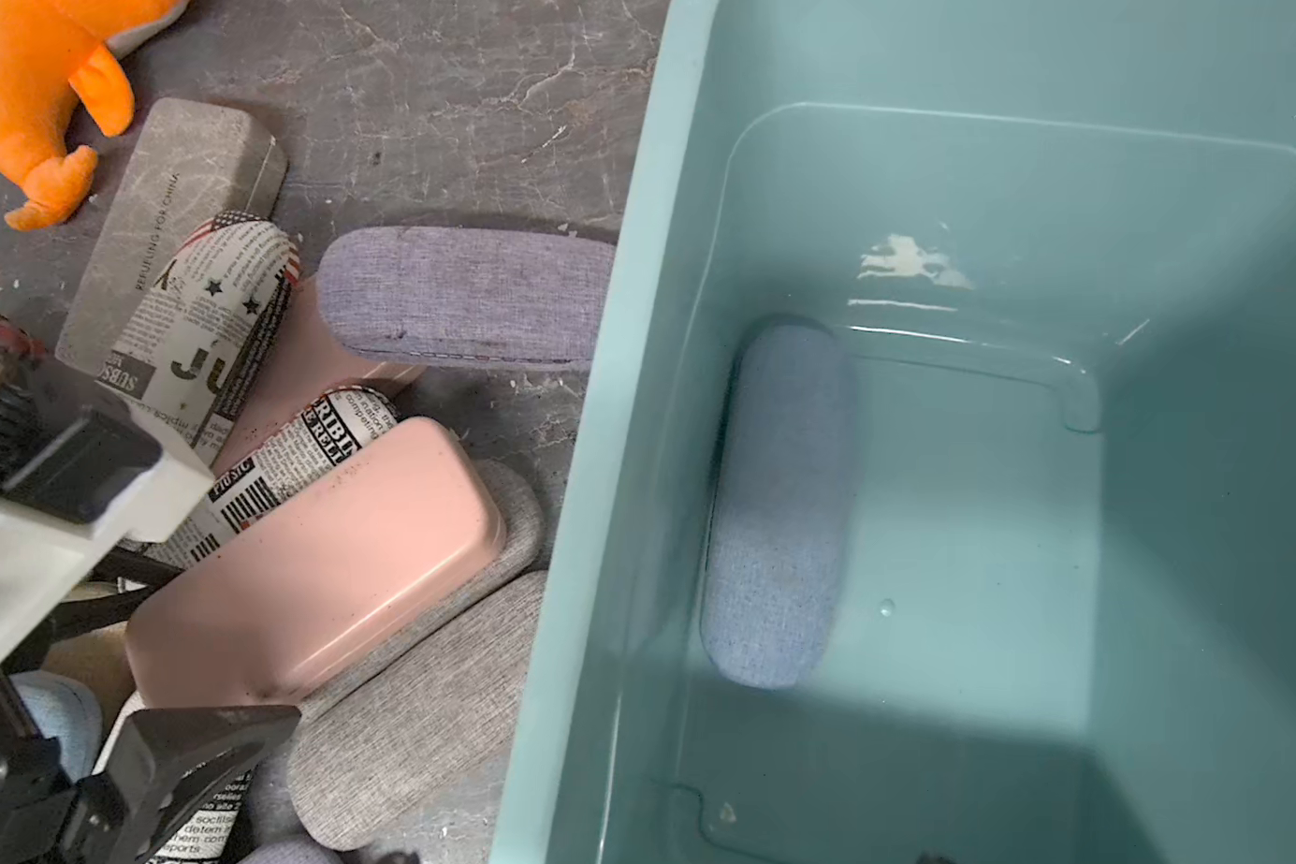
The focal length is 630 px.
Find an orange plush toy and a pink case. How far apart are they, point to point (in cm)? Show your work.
Orange plush toy: pixel (43, 22), depth ≈ 36.6 cm
Pink case: pixel (385, 534), depth ≈ 27.2 cm
Gap in the image plane ≈ 36.8 cm
Depth gap = 36.6 - 27.2 = 9.4 cm
Distance = √(gap in the image plane² + depth gap²) = √(36.8² + 9.4²) = 38.0 cm
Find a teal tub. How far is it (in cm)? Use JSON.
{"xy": [1185, 226], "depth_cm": 22.5}
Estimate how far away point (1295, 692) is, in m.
0.18
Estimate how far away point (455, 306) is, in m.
0.30
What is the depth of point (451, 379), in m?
0.35
